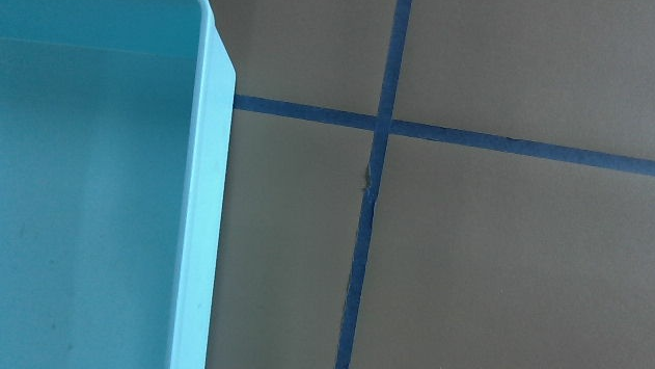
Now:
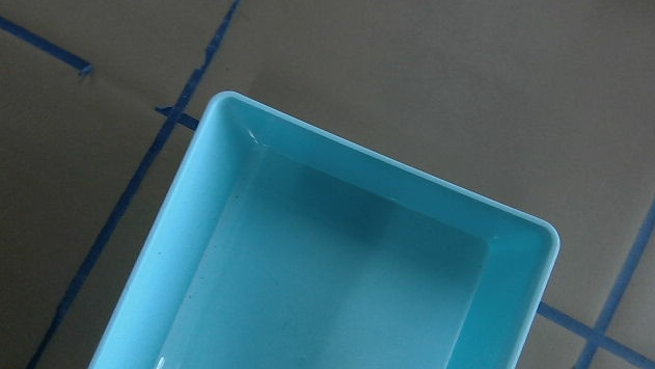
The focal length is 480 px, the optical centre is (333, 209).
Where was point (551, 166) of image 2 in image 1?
out of view
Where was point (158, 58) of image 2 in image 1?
out of view
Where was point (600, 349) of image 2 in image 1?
[392, 136]
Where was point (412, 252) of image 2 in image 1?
[145, 98]
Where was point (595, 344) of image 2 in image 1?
[384, 132]
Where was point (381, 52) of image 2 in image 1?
out of view
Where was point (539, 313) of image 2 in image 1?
[311, 119]
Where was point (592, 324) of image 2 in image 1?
[375, 112]
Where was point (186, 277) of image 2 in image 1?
out of view
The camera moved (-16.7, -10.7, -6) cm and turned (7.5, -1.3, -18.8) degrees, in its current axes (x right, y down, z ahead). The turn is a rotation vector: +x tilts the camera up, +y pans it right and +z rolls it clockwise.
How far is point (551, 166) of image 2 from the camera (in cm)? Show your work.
Same point in image 1: out of view, so can't triangulate
Estimated depth ≈ 41.7 cm
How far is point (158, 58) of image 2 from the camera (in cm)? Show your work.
Same point in image 1: out of view, so can't triangulate
Estimated depth ≈ 43.7 cm
